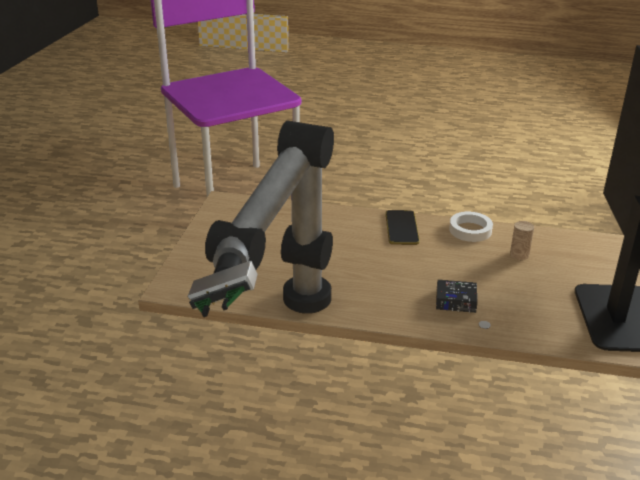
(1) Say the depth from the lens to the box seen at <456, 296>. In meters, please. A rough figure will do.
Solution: The depth is 1.7 m.
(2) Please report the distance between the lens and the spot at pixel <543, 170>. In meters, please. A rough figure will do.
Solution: Its depth is about 3.5 m.
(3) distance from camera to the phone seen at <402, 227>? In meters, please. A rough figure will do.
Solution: It's about 2.0 m away.
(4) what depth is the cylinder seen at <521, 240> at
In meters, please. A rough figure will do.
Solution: About 1.8 m.
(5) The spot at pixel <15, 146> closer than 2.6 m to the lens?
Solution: no
